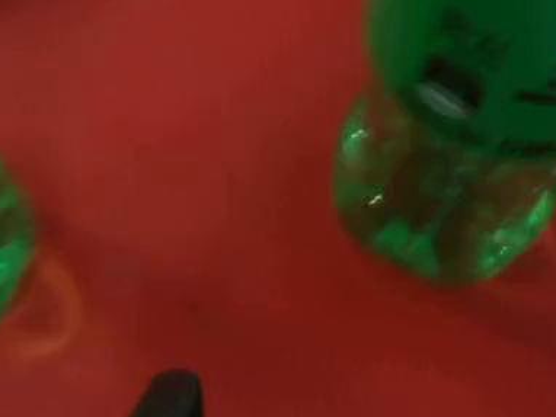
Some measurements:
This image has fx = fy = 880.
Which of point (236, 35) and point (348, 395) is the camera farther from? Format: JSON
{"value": "point (236, 35)"}

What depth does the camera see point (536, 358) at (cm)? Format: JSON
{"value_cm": 24.6}

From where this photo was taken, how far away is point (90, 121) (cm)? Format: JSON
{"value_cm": 26.8}

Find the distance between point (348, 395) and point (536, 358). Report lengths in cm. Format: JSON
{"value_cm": 5.2}

